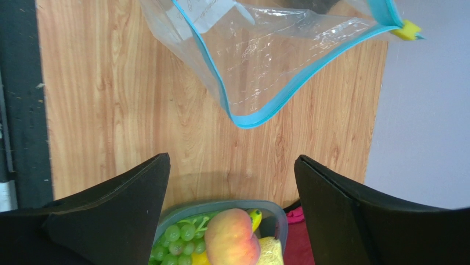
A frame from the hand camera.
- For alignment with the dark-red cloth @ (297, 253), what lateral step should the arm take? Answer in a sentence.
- The horizontal offset in the image from the tool tip to the dark-red cloth @ (297, 253) is 5.5 inches right.
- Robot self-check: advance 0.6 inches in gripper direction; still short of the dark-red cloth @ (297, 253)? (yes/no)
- Yes
